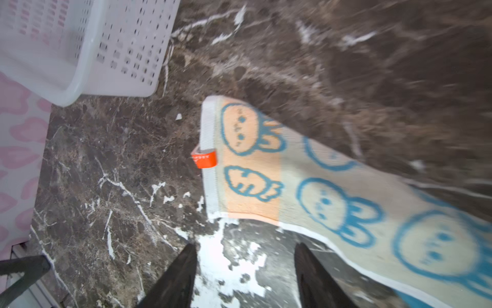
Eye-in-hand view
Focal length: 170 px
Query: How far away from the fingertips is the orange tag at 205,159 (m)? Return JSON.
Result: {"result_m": 0.101}
